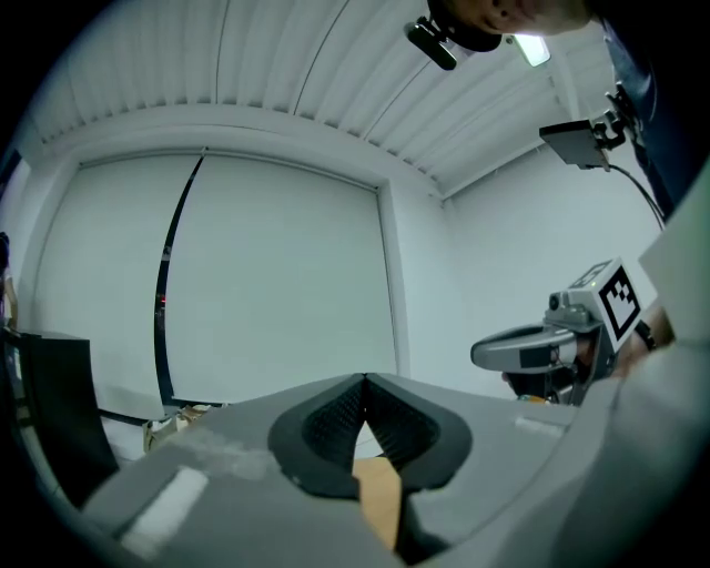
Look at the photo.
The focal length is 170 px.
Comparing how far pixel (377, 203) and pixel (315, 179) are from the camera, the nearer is pixel (315, 179).
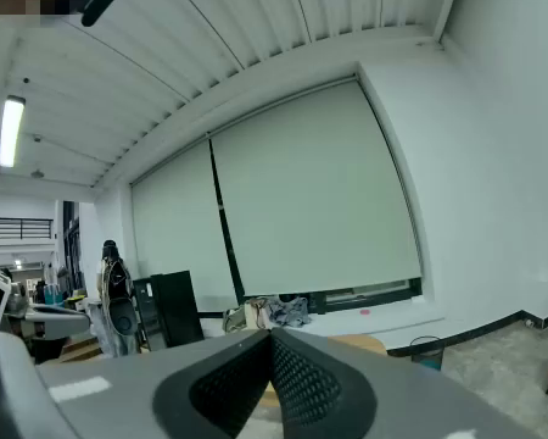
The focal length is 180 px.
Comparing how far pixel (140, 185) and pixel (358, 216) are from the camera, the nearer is pixel (358, 216).
